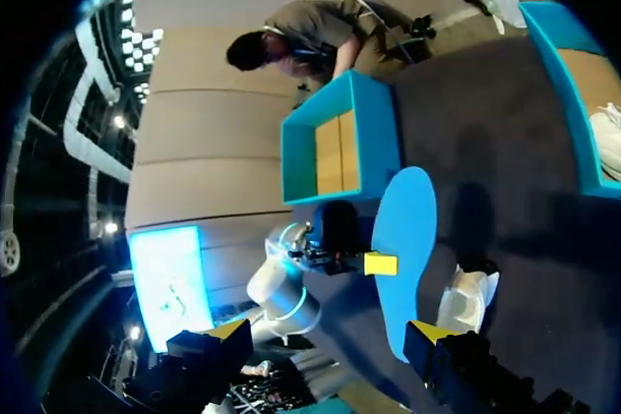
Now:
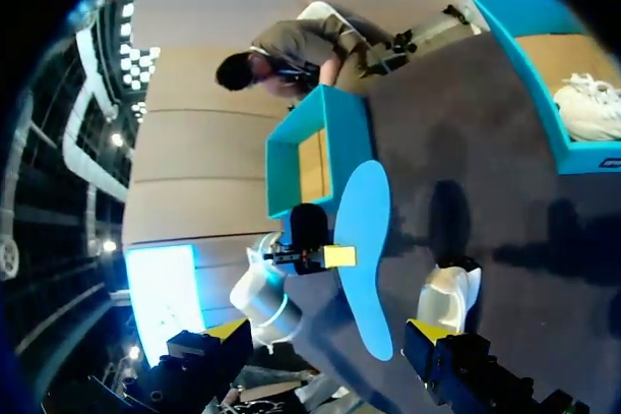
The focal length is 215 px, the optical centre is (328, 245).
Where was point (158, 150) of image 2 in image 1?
[163, 130]
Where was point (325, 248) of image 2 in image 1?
[366, 256]
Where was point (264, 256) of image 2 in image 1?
[290, 254]
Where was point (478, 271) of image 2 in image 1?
[497, 274]
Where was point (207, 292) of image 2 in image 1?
[213, 273]
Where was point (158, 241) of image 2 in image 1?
[164, 223]
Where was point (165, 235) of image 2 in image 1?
[171, 216]
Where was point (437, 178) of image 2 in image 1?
[464, 179]
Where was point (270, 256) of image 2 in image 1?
[297, 255]
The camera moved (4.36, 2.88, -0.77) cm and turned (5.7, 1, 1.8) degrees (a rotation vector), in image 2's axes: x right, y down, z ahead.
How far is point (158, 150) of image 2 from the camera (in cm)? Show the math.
Match in image 1: (163, 130)
Lens distortion: too large to triangulate
Depth by eye ≈ 147.4 cm
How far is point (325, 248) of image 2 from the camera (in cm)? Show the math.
Match in image 1: (366, 256)
Lens distortion: small
Without the rotation = (366, 256) rotated by (-5.7, -1, -1.8) degrees = (363, 276)
Shift in x = 363 − 325 = 38 px
Pixels from centre = 363 − 328 = 35 px
Depth = (focal length × move right − pixels from centre × move ahead) ÷ shift = (215 × 4.36 − 35 × (-0.77)) ÷ 38 = (937.4 − (-26.95)) ÷ 38 = 964.35 ÷ 38 = 25.4 cm
